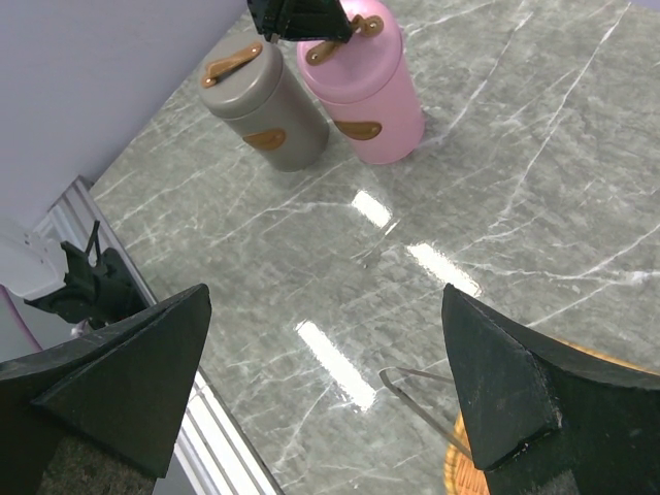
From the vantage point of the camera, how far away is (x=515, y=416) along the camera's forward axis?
0.087m

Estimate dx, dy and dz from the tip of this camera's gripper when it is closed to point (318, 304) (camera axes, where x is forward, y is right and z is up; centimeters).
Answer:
(36.6, -1.9, -5.7)

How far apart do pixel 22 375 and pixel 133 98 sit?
0.802 m

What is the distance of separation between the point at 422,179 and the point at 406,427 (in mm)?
291

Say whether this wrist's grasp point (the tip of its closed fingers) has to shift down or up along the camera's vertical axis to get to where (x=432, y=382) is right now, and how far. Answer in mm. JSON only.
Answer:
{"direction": "down", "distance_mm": 130}

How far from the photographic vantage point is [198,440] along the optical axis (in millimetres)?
520

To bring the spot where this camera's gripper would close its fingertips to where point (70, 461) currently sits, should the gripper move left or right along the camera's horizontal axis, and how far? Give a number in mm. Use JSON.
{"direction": "left", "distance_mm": 44}

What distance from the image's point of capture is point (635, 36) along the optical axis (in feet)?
1.529

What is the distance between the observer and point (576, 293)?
41.4cm

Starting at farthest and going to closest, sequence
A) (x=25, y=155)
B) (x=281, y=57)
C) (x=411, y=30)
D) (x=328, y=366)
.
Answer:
(x=25, y=155)
(x=411, y=30)
(x=328, y=366)
(x=281, y=57)

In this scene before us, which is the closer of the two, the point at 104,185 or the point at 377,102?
the point at 377,102

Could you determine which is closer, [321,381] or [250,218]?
[321,381]

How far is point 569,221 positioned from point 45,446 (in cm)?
47.9

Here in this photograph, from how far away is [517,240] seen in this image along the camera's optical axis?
450 mm

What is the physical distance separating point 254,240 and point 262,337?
0.138m

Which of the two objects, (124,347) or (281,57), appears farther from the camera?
(281,57)

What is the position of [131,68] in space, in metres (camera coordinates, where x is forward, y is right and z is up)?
(0.705, -0.362, 0.310)

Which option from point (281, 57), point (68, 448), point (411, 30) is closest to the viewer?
point (68, 448)

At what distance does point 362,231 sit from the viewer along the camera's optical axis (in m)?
0.522

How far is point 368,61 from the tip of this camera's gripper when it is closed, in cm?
31.2

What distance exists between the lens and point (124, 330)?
0.098 metres

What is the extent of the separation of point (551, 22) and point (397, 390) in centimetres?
49.4

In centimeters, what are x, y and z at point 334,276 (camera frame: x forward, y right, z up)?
(51.8, -0.4, -4.0)

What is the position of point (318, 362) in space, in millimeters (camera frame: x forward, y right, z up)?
(494, -24, -143)

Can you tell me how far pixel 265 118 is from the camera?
0.473 metres

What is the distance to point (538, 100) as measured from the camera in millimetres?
486

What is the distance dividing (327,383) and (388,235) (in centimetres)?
19.3
